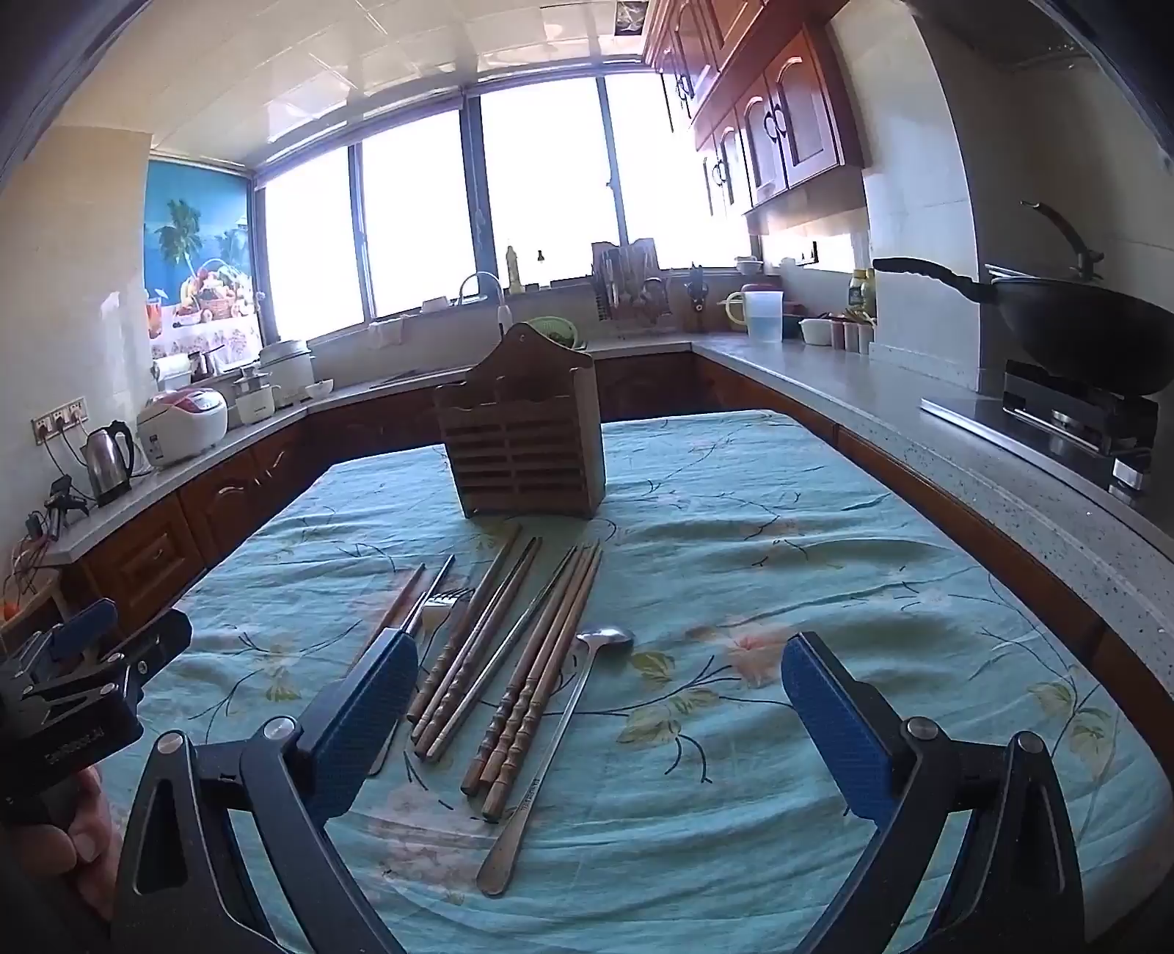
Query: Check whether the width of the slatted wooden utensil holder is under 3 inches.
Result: no
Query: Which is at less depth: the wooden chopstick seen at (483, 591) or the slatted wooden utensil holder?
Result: the wooden chopstick
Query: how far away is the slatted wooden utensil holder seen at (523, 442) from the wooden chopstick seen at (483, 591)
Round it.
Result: approx. 6 inches
